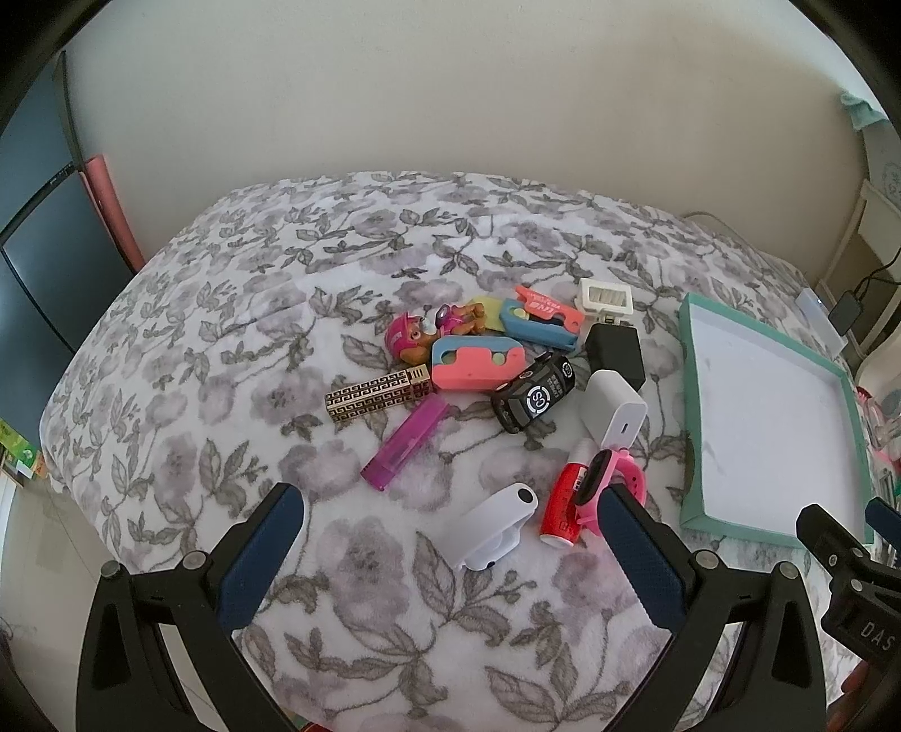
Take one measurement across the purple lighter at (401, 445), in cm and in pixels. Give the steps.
Actual size ≈ 8.1 cm
Edge pixels: (369, 483), (442, 398)
Apparent size = sqrt((442 - 369)^2 + (483 - 398)^2) = 112 px
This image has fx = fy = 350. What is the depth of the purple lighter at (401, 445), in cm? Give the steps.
Depth = focal length * actual size / apparent size = 350 * 8.1 / 112 = 25.3 cm
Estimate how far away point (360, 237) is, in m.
0.406
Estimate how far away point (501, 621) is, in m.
0.172
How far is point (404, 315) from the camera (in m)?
0.265
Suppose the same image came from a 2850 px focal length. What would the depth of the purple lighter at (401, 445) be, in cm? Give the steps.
Depth = focal length * actual size / apparent size = 2850 * 8.1 / 112 = 206.1 cm
